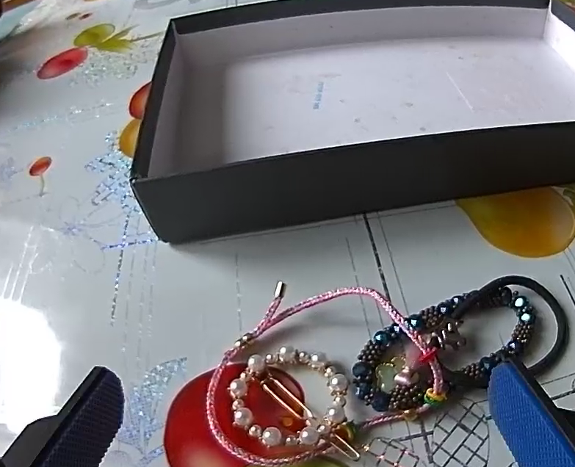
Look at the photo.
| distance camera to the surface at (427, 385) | 5.5 in |
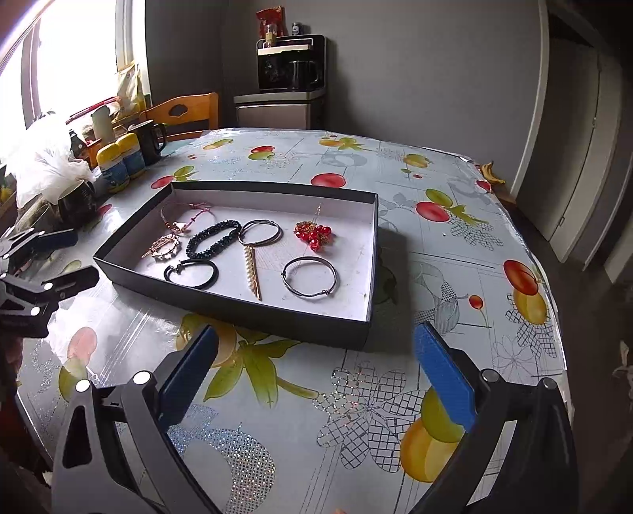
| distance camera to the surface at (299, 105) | 37.4 in |
